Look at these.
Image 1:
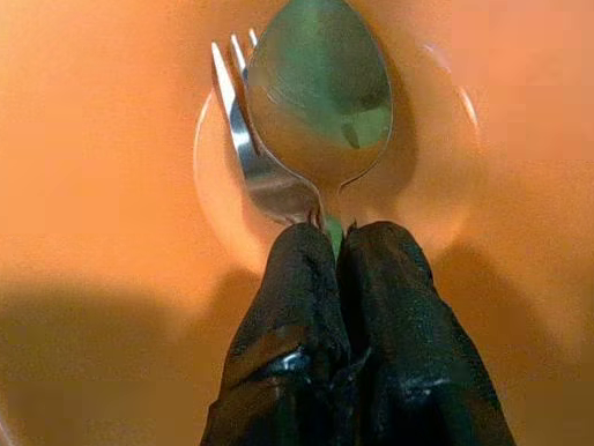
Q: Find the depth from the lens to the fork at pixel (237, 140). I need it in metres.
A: about 0.130 meters
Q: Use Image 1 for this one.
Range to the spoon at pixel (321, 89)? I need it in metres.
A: about 0.118 meters
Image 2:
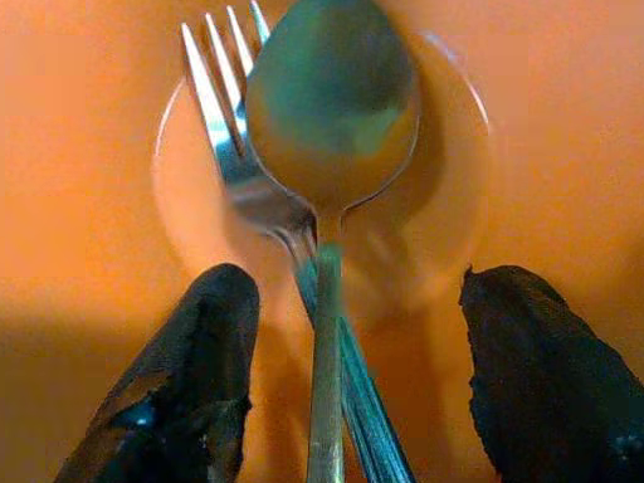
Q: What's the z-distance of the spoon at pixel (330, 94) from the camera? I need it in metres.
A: about 0.120 meters
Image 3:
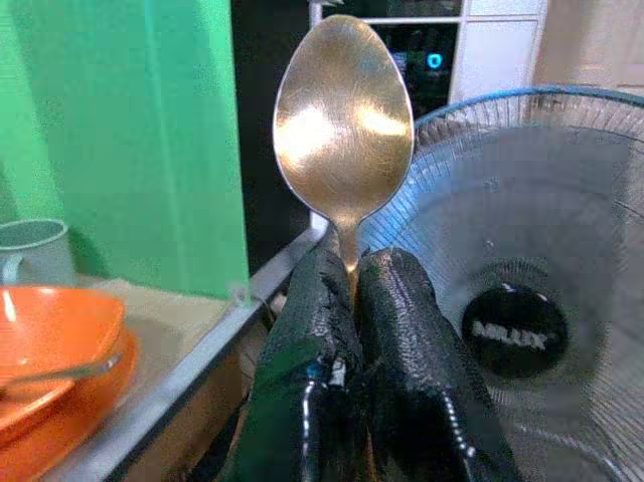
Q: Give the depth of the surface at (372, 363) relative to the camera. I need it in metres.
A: about 0.066 meters
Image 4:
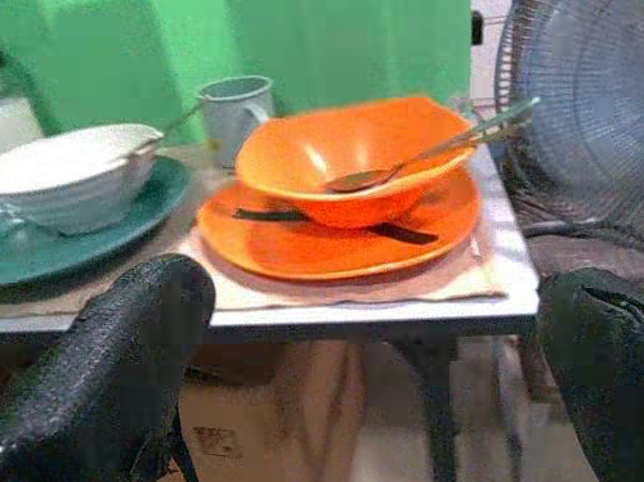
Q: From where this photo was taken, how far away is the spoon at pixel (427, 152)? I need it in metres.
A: about 0.411 meters
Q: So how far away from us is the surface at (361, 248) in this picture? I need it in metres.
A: about 0.380 meters
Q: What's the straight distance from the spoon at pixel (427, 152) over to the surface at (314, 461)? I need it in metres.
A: about 0.500 meters
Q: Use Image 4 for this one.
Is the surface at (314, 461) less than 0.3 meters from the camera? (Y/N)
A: N
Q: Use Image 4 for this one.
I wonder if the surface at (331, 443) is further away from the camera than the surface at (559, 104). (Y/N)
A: Y
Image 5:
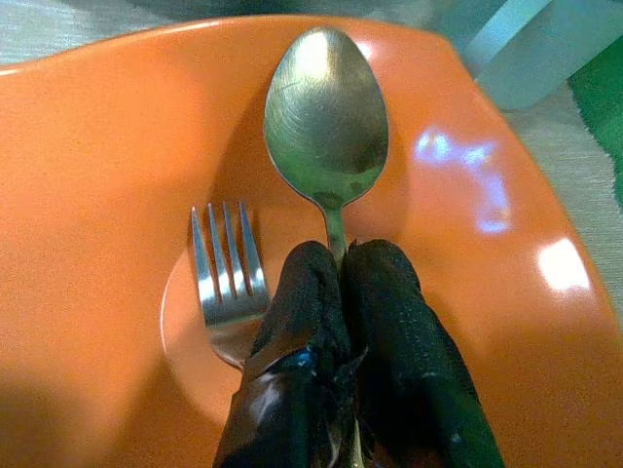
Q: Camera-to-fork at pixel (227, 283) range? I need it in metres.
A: about 0.146 meters
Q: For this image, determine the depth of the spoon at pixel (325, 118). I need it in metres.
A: about 0.122 meters
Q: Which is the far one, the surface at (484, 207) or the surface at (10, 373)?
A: the surface at (484, 207)
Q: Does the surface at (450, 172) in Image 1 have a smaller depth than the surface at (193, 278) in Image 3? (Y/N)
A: Y
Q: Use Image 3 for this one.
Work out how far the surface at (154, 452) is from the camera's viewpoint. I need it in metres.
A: about 0.300 meters
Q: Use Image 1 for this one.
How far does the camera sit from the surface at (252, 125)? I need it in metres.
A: about 0.124 meters
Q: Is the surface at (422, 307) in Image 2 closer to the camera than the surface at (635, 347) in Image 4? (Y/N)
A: N
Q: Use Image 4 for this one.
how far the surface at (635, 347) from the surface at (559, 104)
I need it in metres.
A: about 0.623 meters
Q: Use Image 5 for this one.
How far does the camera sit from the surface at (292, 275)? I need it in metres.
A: about 0.080 meters
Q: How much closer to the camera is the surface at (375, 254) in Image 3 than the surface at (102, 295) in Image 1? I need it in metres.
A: 0.023 meters
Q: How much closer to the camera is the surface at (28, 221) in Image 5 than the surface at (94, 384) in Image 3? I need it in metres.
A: 0.172 meters
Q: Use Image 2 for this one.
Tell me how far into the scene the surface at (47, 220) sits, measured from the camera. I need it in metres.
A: about 0.118 meters
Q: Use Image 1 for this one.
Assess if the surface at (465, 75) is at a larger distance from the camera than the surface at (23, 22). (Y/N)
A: Y
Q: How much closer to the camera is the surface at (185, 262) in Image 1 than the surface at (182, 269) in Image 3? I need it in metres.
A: 0.299 meters
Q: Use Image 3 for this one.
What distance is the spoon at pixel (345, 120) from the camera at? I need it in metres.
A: about 0.116 meters
